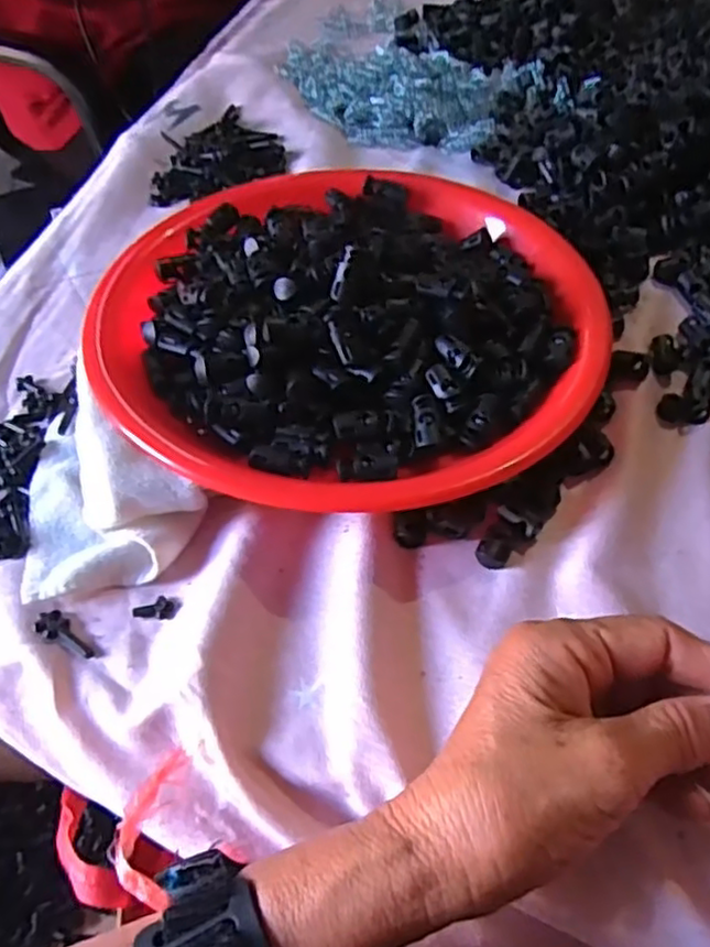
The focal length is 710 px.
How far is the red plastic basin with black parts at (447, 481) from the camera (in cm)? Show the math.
Edges: (81, 341), (612, 341)
Real span ≈ 27.8 cm
Span in pixels = 612 − 81 = 531 px
Distance from the camera = focal length × real span ÷ span in pixels = 710 × 27.8 ÷ 531 = 37.2 cm
